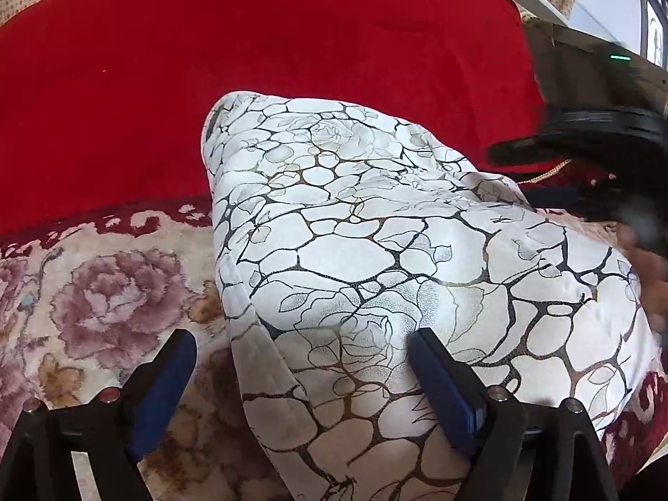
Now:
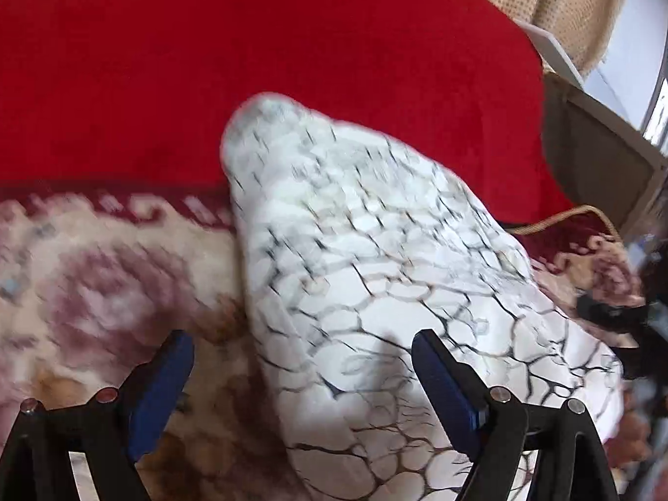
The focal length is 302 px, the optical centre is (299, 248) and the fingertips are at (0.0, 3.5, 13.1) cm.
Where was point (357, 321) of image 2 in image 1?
[296, 260]
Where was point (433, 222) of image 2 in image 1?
[396, 167]
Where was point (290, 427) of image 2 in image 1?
[240, 380]
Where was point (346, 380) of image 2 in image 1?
[283, 318]
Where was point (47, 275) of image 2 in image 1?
[57, 287]
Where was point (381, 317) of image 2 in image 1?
[324, 256]
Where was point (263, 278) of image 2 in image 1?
[223, 242]
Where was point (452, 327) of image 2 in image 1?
[405, 257]
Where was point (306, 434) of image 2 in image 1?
[250, 382]
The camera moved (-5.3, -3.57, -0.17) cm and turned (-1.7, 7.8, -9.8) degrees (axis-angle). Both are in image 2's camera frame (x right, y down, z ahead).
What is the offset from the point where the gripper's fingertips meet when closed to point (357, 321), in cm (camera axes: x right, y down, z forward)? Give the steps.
Match in image 1: (296, 260)
Lens distortion: small
With the camera's turn undone = (296, 260) rotated by (1.7, -7.8, 9.8) degrees = (254, 247)
Parallax in x = 254 − 357 = -103 px
Pixels from centre = 254 − 299 = -45 px
Depth = (focal length × move right − pixels from centre × move ahead) ÷ parallax = (302 × (-5.3) − (-45) × (-0.17)) ÷ (-103) = (-1600.6 − 7.65) ÷ (-103) = -1608.25 ÷ (-103) = 15.6 cm
Right of the camera ≈ 3.1 cm
Down from the camera ≈ 3.9 cm
From the fingertips = (right, down, depth) − fingertips = (3.1, 3.9, 15.6) − (0.0, 3.5, 13.1) = (3.1, 0.4, 2.5) cm
Between the fingers? no
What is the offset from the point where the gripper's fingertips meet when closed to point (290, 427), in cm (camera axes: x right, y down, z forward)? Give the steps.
Match in image 1: (240, 380)
Lens distortion: large, but it has little effect on this depth
With the camera's turn undone = (240, 380) rotated by (1.7, -7.8, 9.8) degrees = (175, 359)
Parallax in x = 175 − 290 = -115 px
Pixels from centre = 175 − 299 = -124 px
Depth = (focal length × move right − pixels from centre × move ahead) ÷ parallax = (302 × (-5.3) − (-124) × (-0.17)) ÷ (-115) = (-1600.6 − 21.08) ÷ (-115) = -1621.68 ÷ (-115) = 14.1 cm
Right of the camera ≈ -0.5 cm
Down from the camera ≈ 9.6 cm
From the fingertips = (right, down, depth) − fingertips = (-0.5, 9.6, 14.1) − (0.0, 3.5, 13.1) = (-0.5, 6.1, 1.0) cm
Between the fingers? no
